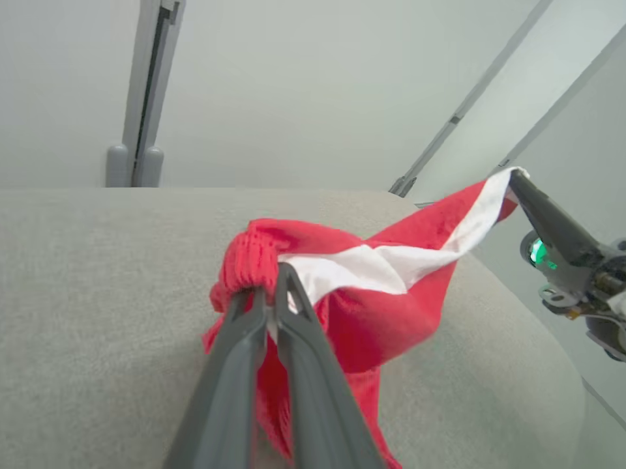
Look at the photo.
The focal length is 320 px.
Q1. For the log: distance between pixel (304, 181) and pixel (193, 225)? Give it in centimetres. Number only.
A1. 69.0

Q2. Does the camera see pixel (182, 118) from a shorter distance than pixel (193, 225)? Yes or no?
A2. No.

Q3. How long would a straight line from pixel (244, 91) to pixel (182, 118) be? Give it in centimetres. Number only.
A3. 14.8

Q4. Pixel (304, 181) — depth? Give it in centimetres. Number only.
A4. 103.8

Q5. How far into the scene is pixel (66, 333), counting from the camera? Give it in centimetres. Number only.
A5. 20.2

